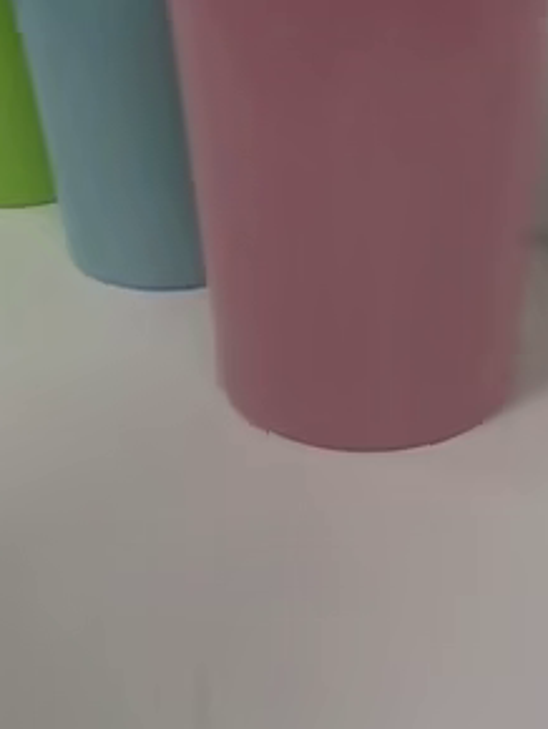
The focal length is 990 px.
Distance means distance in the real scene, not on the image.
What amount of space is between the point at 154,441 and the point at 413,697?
0.180 m

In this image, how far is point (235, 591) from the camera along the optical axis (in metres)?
0.385

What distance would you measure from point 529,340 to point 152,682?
0.890 ft

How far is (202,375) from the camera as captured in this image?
1.668ft

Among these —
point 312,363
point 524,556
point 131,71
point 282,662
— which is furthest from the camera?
point 131,71

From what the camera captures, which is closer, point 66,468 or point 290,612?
point 290,612

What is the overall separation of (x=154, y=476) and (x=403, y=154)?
0.594 ft

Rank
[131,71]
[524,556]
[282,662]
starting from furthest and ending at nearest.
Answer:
[131,71], [524,556], [282,662]

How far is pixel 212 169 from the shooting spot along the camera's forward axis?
40.6 cm

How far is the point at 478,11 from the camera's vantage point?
0.342 m

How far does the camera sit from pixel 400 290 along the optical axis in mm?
401

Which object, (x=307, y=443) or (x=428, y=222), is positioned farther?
(x=307, y=443)

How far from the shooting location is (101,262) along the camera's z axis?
1.925ft

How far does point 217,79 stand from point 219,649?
0.213 metres

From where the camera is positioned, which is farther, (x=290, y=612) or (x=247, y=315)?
(x=247, y=315)

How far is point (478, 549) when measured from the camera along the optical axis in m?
0.398

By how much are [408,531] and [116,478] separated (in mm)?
132

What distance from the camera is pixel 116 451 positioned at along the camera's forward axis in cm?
46.1

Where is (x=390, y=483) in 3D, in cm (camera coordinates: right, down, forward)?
(5.0, 5.2, 43.2)

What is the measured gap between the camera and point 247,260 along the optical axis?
0.416m

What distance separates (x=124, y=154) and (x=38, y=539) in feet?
0.728

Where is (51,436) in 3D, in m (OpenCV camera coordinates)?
(-0.107, 0.035, 0.473)

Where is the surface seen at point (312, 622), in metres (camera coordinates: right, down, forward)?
(0.014, 0.096, 0.372)
